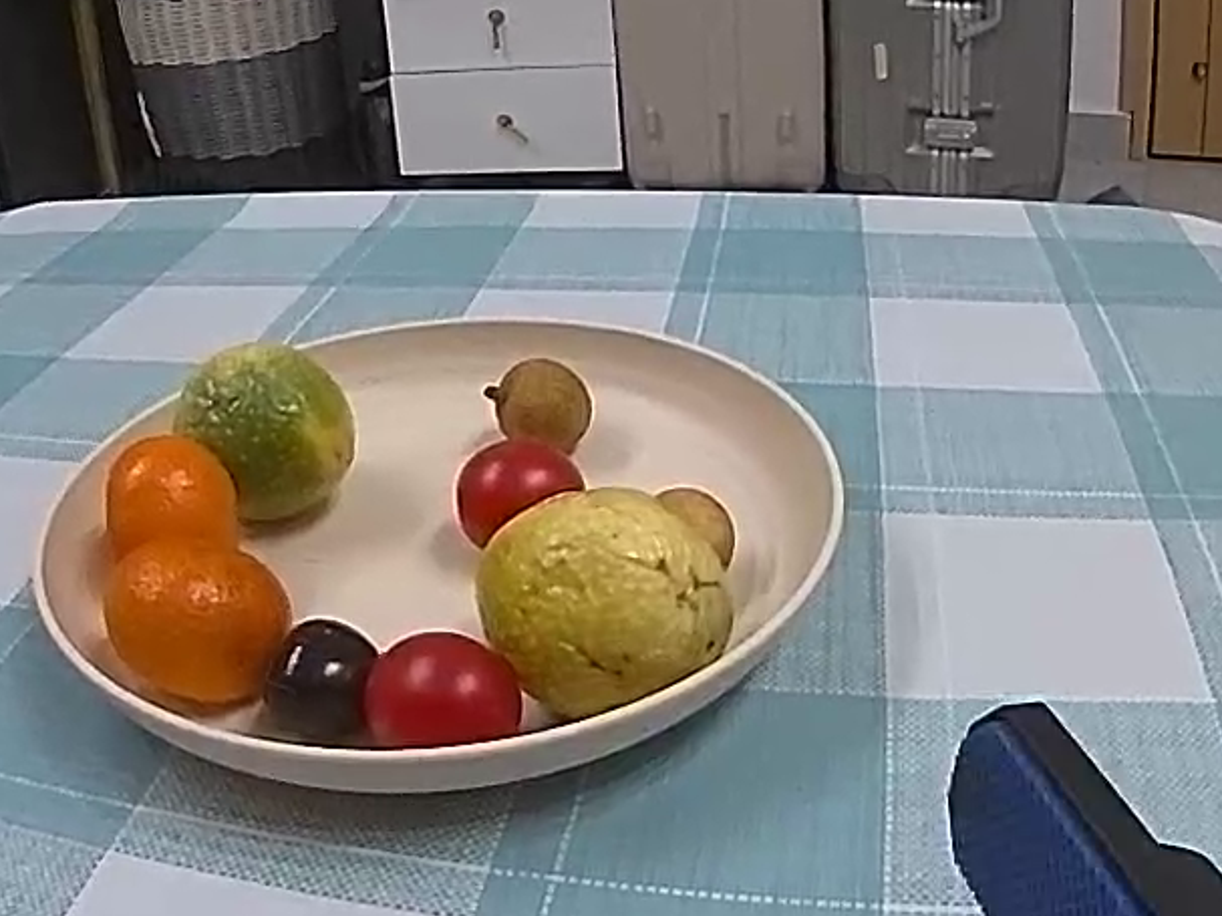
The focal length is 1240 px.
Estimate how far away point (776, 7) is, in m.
2.021
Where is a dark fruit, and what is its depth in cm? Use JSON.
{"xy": [325, 659], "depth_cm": 28.8}
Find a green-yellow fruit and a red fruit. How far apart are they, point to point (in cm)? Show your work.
Green-yellow fruit: pixel (604, 604), depth ≈ 26.6 cm
Red fruit: pixel (437, 687), depth ≈ 27.1 cm
Offset in the image plane ≈ 4.2 cm
Depth offset = 27.1 - 26.6 = 0.5 cm
Straight-line distance = √(offset in the image plane² + depth offset²) = √(4.2² + 0.5²) = 4.2 cm
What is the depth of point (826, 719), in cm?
28.9
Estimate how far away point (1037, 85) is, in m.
1.905
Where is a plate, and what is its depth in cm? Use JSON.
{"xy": [381, 560], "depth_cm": 36.7}
